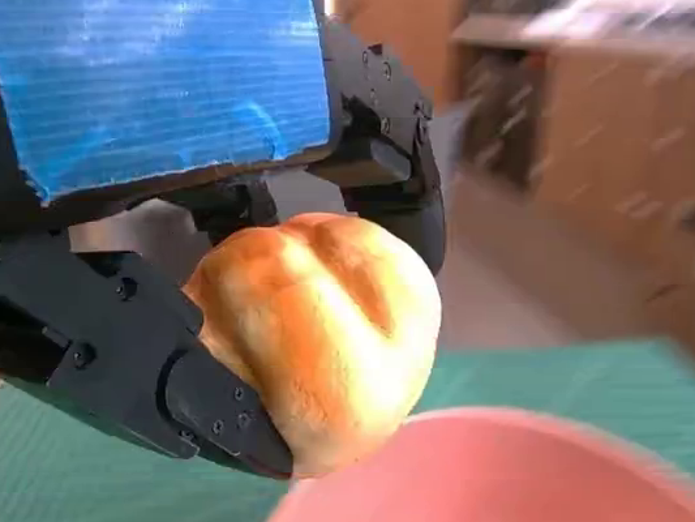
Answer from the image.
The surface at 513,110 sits 2.78 metres from the camera.
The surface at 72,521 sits 0.31 metres from the camera.
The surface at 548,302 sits 1.92 metres from the camera.
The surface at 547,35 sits 2.50 metres from the camera.
